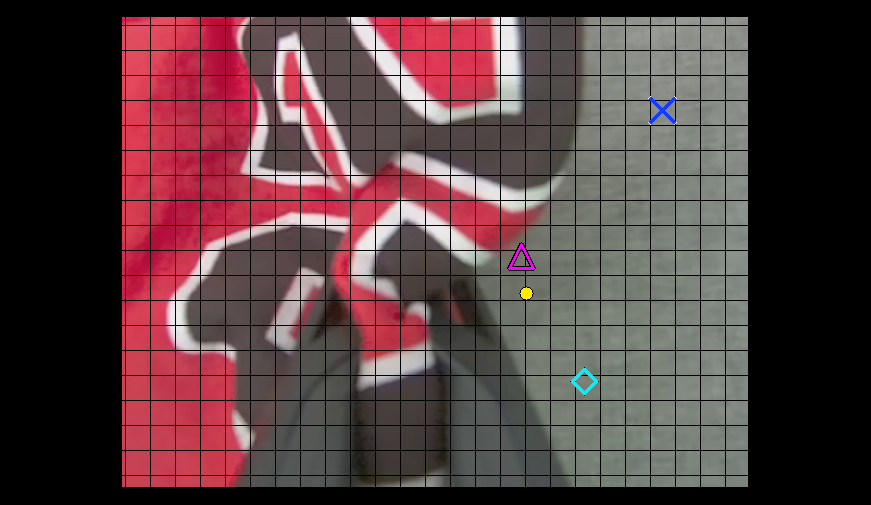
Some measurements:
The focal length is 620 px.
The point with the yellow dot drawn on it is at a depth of 151 mm.
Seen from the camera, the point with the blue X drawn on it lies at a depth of 147 mm.
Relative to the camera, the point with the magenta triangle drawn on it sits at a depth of 150 mm.
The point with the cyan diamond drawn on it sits 151 mm from the camera.
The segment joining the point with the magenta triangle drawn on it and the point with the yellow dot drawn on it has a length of 9 mm.
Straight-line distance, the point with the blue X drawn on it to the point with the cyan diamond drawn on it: 67 mm.
